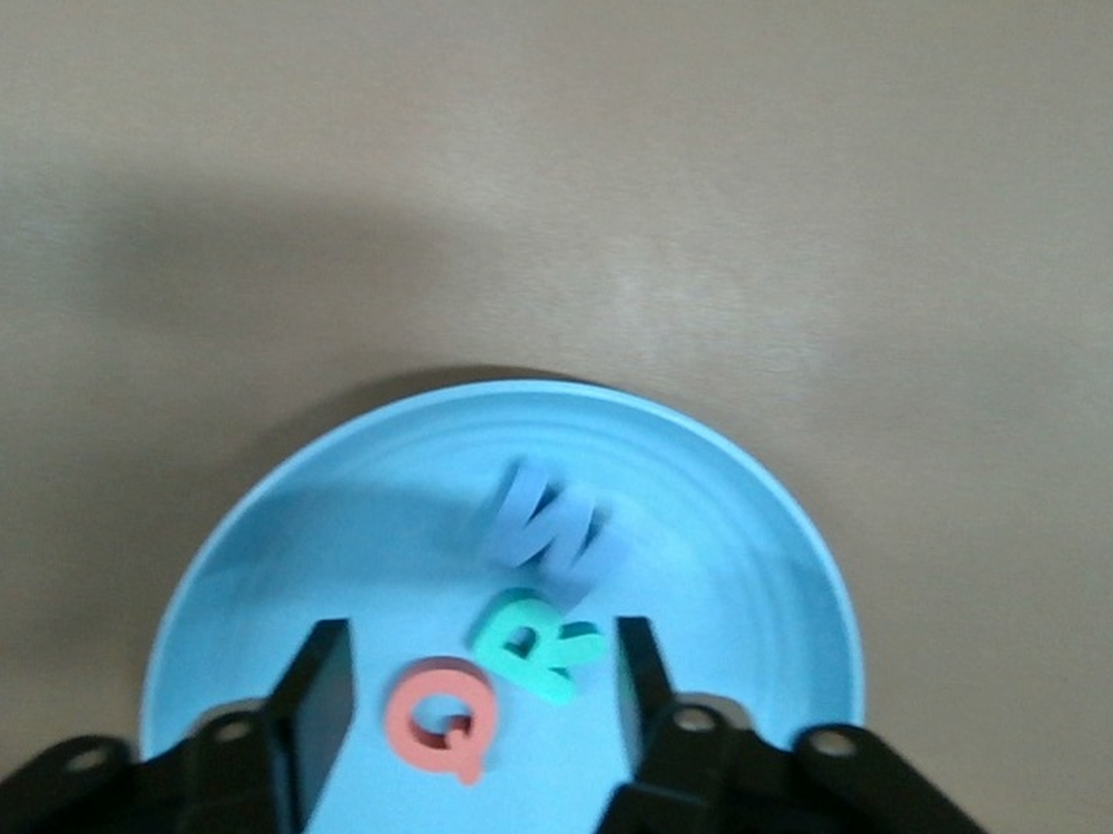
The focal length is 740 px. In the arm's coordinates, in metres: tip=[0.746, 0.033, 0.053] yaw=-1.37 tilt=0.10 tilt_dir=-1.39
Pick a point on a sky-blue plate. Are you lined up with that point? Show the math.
Sky-blue plate: pixel (259, 576)
Where the gripper would land: (476, 564)
Gap right in the picture ≈ -0.059 m
Gap up in the picture ≈ 0.003 m
Picture right, in the arm's axes = (cos(yaw), sin(yaw)) = (cos(-1.37), sin(-1.37)) = (0.199, -0.980)
Picture up, in the arm's axes = (-sin(yaw), cos(yaw)) = (0.980, 0.199)
Move = gap right · picture right + gap up · picture up = -0.059 · (0.199, -0.980) + 0.003 · (0.980, 0.199) = (-0.009, 0.058) m
New position = tip + move = (0.746, 0.033) + (-0.009, 0.058) = (0.737, 0.091) m
Length of the move = √((-0.009)² + 0.058²) = 0.059 m
Lined up (within 0.02 m)? 0.059 ≥ 0.02, so no
